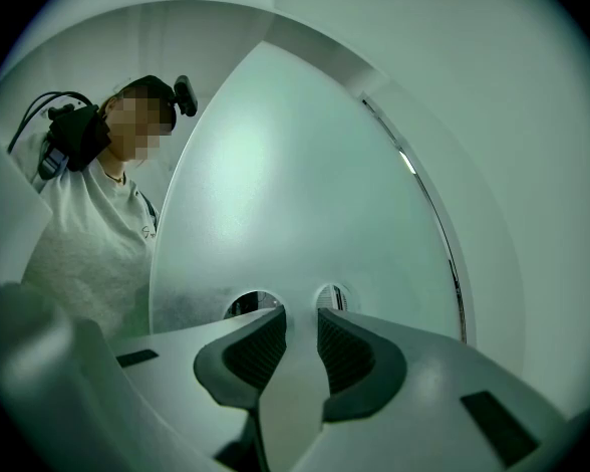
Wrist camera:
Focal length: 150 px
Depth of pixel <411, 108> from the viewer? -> 21.2 inches.
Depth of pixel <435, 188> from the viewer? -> 19.7 inches.
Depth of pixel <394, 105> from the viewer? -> 24.8 inches.
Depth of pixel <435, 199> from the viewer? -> 20.0 inches.
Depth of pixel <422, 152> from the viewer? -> 21.1 inches.
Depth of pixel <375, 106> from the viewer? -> 29.9 inches.
